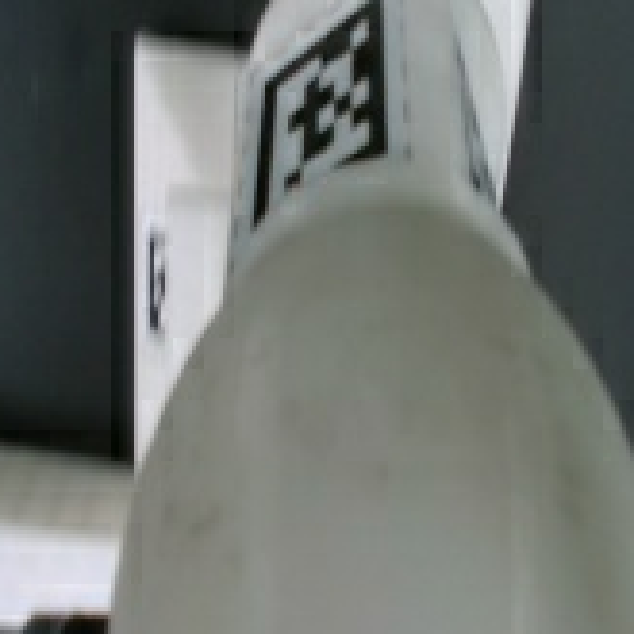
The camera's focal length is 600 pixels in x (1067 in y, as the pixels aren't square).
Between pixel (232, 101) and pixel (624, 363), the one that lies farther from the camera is pixel (624, 363).
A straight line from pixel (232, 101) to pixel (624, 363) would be 15.9 cm long.
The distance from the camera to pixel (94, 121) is 19.3 cm.
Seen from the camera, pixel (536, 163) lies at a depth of 21.1 cm.
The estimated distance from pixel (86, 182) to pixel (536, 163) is 15.1 cm.
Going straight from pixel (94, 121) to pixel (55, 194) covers 1.9 cm.
